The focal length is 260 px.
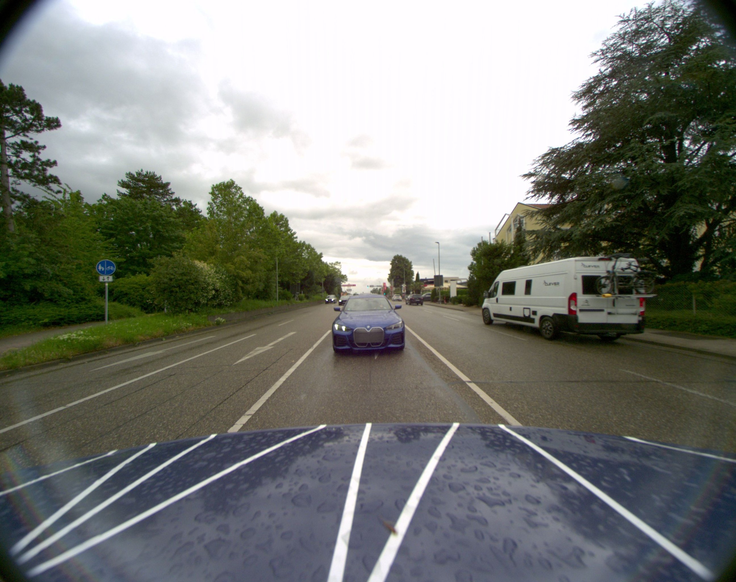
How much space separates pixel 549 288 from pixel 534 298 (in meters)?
0.71

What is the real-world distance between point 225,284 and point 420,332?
13.0 metres

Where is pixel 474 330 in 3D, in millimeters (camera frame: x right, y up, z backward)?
(4290, -1499, -10579)

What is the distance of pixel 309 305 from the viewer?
126ft

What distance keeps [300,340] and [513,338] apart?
7.53 metres

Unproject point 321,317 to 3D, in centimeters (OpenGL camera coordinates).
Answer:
(-342, -170, -1855)

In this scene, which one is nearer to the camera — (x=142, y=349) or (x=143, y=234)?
(x=142, y=349)

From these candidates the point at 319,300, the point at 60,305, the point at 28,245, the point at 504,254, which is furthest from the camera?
the point at 319,300

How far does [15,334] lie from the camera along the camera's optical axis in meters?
12.1

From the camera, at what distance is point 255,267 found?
62.3ft

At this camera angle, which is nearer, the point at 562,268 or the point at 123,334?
the point at 562,268

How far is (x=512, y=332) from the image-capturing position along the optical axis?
1029 centimetres

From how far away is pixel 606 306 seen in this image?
6.13 m

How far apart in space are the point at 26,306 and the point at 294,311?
16.6 metres

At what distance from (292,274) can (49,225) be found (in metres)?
20.0

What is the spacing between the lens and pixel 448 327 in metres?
11.7

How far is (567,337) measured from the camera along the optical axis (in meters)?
7.22

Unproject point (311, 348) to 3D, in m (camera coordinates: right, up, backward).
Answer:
(-1.76, -1.66, -7.86)

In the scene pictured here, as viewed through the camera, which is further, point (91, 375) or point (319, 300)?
point (319, 300)

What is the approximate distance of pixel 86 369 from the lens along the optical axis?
23.0 ft

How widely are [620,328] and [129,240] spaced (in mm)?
44286

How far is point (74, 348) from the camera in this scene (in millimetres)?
7391

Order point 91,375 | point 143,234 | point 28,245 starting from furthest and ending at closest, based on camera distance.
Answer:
point 143,234, point 28,245, point 91,375
